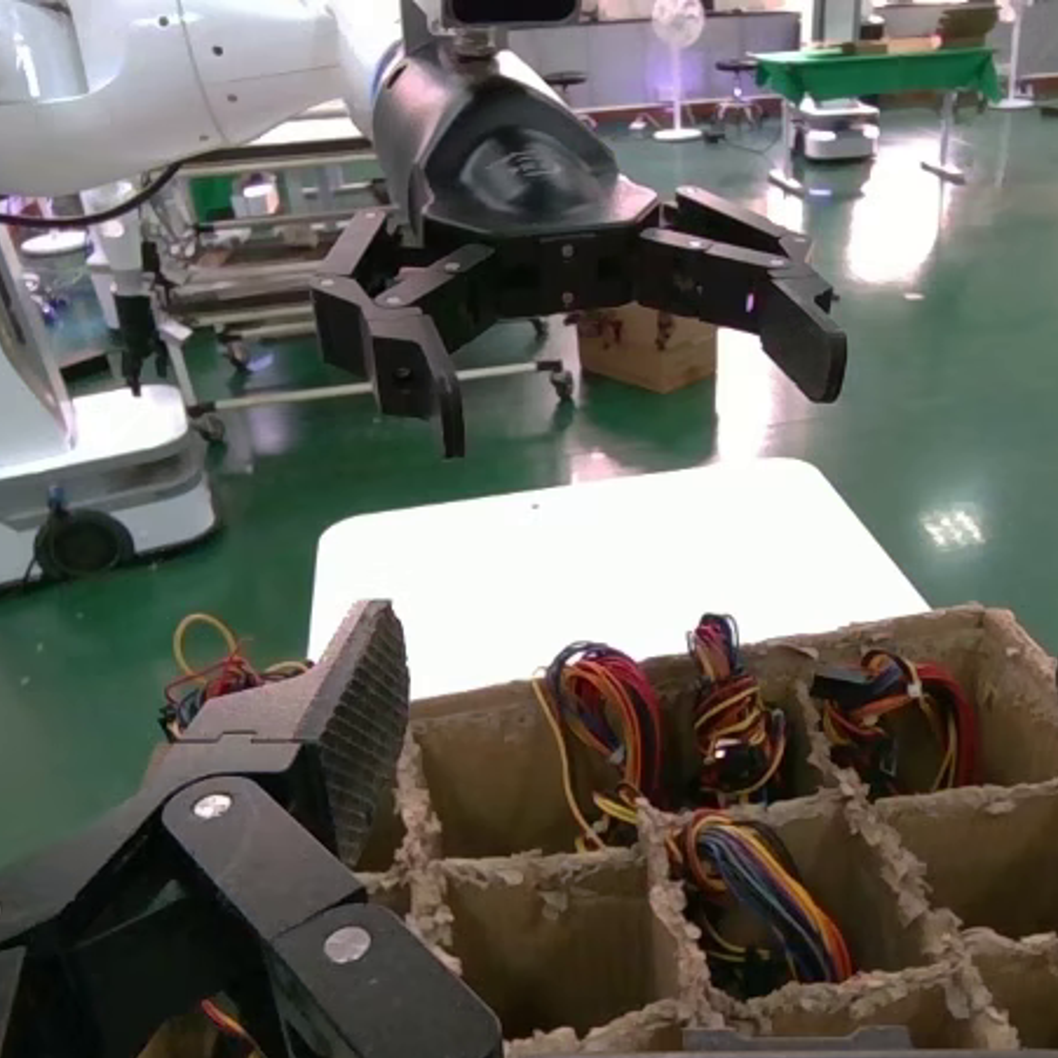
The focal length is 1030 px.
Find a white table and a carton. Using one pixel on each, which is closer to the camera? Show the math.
White table: pixel (599, 566), depth: about 105.9 cm
Carton: pixel (974, 636), depth: about 50.2 cm
Comparison: 50.2 < 105.9
Closer: carton
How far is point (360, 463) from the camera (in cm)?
284.5
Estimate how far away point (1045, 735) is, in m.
0.457
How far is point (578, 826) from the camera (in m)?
0.497
